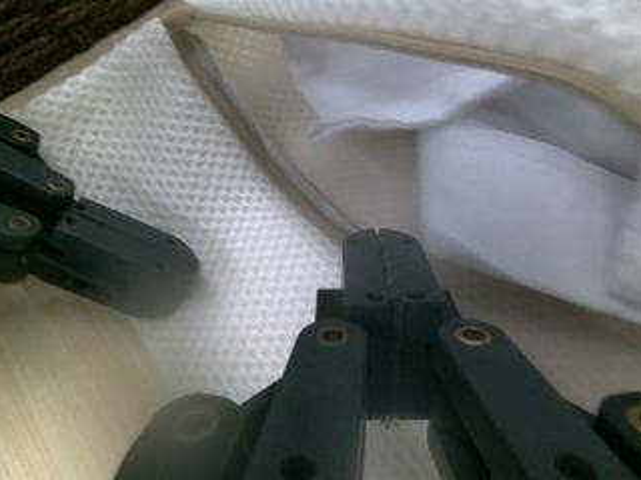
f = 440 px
From the camera, how far is the spot at pixel (171, 161)? Use inches.
6.4in
Compared with the spot at pixel (59, 71), is the spot at pixel (79, 285) closer to the camera? Write 1 for yes and 0 for no.
1
What's the range from the camera to the spot at pixel (33, 283)? Use inches.
6.4in
Please report the distance between the lens and the spot at pixel (479, 289). Use inches.
4.7in
Checking: how far is the spot at pixel (25, 85) from my camera right now? Use inches.
8.6in
How far back from the lens is the spot at pixel (401, 281)? Use inches.
3.2in
how far is the spot at pixel (59, 71) from the spot at pixel (171, 161) in real life
Use inches.
4.4in
